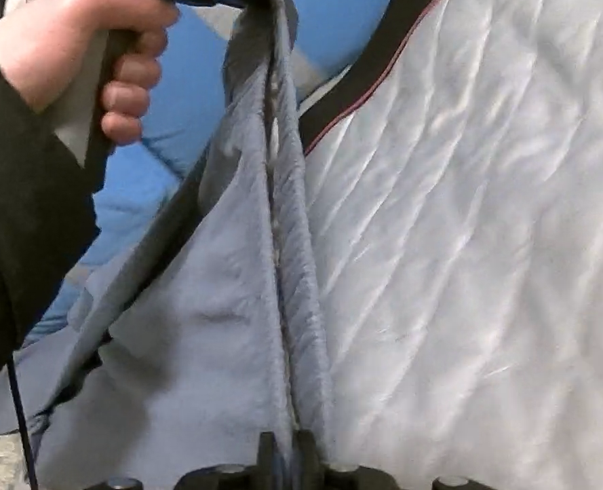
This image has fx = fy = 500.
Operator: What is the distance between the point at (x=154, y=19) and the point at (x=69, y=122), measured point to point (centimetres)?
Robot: 6.5
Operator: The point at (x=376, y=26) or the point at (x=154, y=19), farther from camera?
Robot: point at (x=376, y=26)
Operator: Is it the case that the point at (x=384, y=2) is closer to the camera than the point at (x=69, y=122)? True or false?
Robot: False.
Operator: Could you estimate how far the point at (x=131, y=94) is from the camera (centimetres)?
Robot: 22.0
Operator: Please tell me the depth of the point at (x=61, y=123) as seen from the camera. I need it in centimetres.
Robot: 20.2
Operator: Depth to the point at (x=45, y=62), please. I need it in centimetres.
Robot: 18.1
